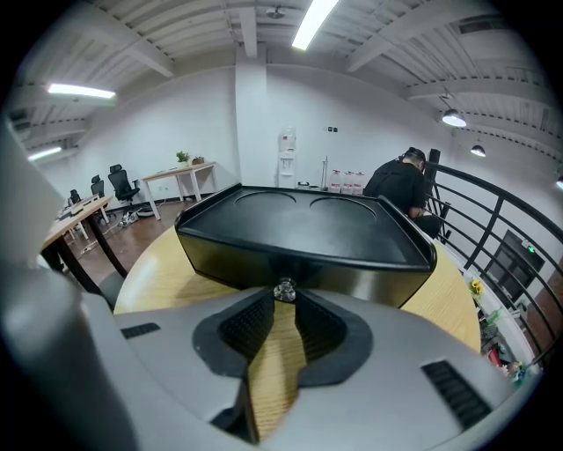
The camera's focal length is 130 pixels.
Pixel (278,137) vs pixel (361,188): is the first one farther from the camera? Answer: No
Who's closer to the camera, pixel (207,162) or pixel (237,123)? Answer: pixel (237,123)
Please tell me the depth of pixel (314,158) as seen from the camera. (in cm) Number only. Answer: 250
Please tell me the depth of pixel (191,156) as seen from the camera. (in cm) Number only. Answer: 221
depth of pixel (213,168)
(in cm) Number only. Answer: 241
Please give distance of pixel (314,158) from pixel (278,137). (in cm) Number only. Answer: 82
